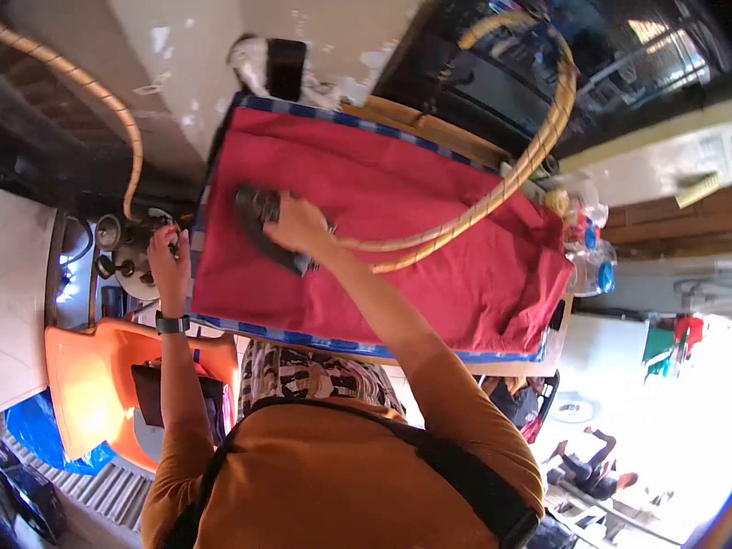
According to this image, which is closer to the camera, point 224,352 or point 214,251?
point 214,251

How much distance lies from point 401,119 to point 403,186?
20.1 centimetres

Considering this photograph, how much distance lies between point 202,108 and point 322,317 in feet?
1.538

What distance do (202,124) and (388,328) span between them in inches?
18.40

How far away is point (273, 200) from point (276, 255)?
12.6 centimetres

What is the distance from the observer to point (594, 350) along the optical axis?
5.049 feet

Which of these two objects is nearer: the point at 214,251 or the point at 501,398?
the point at 214,251

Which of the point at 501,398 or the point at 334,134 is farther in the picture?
the point at 501,398

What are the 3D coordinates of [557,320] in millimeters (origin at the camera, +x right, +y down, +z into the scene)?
(645, 157, 781)

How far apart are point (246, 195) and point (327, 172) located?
8.32 inches

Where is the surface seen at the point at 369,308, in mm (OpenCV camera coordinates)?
(5, 48, 396)

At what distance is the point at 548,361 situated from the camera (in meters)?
0.812

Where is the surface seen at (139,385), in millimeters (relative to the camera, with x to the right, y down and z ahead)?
(-668, 344, 592)

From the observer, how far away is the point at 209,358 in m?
0.745

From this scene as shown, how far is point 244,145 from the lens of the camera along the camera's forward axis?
1.612 ft

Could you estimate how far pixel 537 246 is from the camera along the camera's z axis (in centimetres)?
65.5

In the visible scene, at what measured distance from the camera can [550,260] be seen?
66.5 cm

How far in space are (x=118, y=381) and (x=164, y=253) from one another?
0.674 metres

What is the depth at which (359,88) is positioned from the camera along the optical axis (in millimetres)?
534

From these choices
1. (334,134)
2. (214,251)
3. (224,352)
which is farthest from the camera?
(224,352)

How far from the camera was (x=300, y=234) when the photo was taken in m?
0.397

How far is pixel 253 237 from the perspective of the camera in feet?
1.629

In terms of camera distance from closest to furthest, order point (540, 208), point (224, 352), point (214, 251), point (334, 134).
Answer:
point (214, 251)
point (334, 134)
point (540, 208)
point (224, 352)
